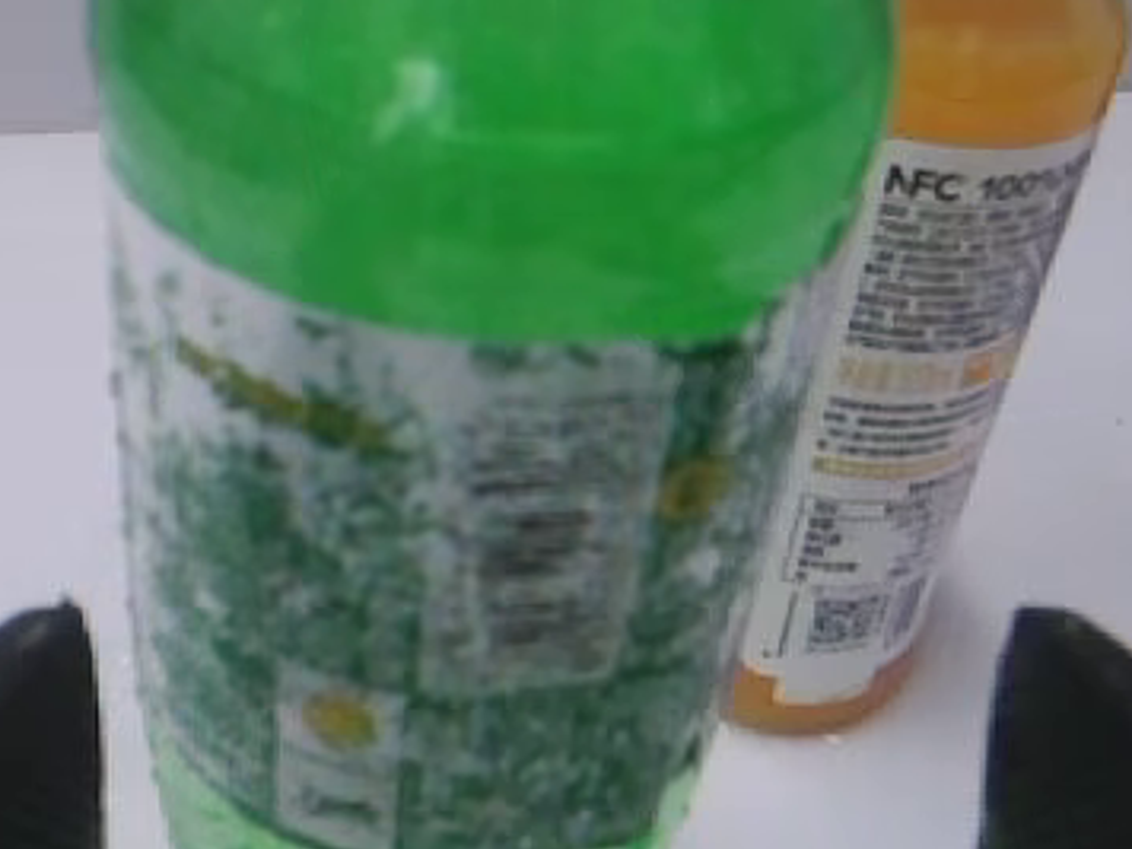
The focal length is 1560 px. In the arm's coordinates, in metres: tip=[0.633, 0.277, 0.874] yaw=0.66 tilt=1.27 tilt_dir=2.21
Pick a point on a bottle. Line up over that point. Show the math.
Bottle: pixel (478, 389)
Where the gripper would land: (543, 727)
Gap right in the image ~ -0.008 m
Gap up in the image ~ 0.003 m
Image right, in the arm's axes = (cos(yaw), sin(yaw)) = (cos(0.66), sin(0.66)) = (0.790, 0.613)
Image up, in the arm's axes = (-sin(yaw), cos(yaw)) = (-0.613, 0.790)
Move = gap right * image right + gap up * image up = -0.008 * (0.790, 0.613) + 0.003 * (-0.613, 0.790) = (-0.008, -0.003) m
Target = tip + move = (0.633, 0.277) + (-0.008, -0.003) = (0.625, 0.274) m
Distance to move = sqrt((-0.008)**2 + (-0.003)**2) = 0.009 m
Lined up before the move (within 0.02 m)? 0.009 < 0.02, so yes
